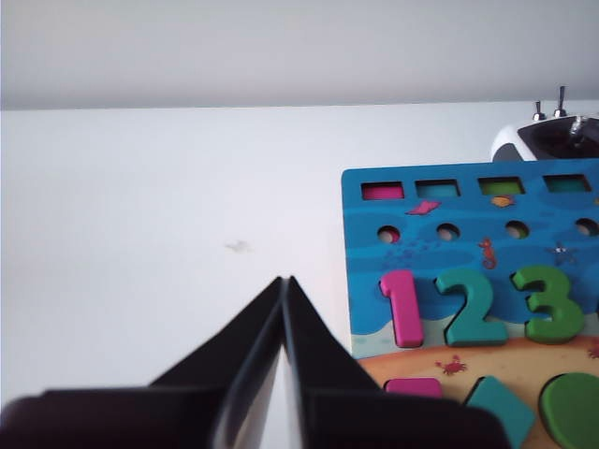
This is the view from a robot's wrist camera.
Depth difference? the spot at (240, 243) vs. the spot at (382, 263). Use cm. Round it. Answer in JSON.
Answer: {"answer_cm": 9}
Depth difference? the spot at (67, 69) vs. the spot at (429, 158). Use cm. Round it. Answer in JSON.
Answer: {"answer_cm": 9}
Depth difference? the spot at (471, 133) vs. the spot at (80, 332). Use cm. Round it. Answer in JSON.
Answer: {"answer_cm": 20}
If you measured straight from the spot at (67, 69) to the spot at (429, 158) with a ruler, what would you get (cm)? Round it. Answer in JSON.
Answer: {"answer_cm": 47}
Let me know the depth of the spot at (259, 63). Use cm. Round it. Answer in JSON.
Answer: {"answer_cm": 55}
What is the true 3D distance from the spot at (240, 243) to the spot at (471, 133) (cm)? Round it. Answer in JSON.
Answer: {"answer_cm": 31}
